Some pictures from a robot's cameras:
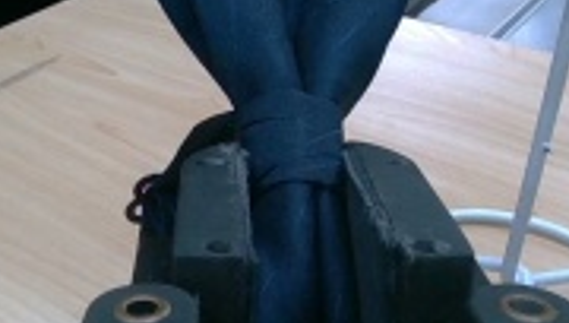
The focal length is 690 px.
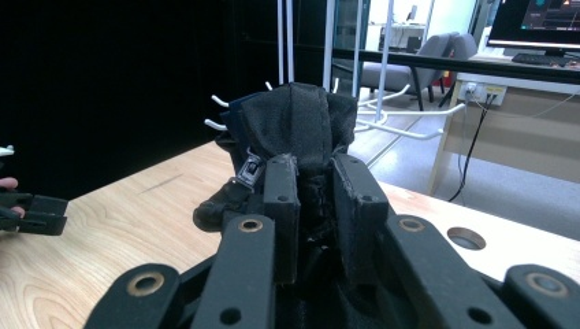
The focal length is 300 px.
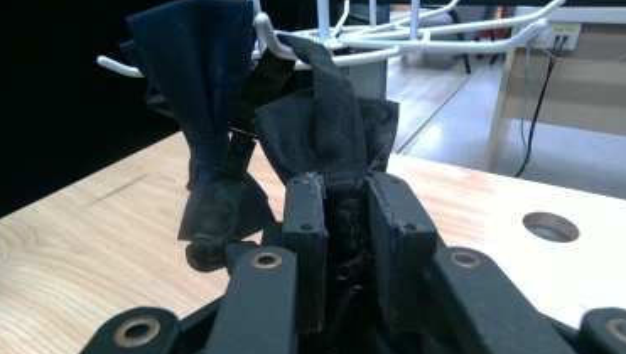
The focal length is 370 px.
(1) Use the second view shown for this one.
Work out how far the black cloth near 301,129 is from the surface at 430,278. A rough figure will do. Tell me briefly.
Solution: They're about 7 centimetres apart.
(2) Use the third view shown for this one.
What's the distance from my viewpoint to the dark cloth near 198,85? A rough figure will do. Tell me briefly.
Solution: About 15 centimetres from the camera.
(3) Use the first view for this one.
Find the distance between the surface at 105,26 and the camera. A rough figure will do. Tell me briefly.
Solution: Its depth is about 52 centimetres.
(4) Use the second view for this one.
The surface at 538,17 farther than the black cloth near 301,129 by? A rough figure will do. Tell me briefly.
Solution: 129 centimetres, approximately.
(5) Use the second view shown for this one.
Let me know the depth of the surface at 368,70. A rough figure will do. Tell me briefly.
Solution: Approximately 297 centimetres.
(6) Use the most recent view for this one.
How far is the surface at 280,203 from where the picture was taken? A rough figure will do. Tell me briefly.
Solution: It's roughly 42 centimetres from the lens.
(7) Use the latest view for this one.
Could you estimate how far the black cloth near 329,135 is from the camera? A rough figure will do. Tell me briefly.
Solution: 11 centimetres.
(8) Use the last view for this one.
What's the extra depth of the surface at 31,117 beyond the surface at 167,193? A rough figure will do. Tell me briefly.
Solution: About 52 centimetres further away.
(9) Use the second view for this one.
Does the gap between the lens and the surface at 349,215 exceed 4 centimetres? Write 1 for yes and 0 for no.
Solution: 1
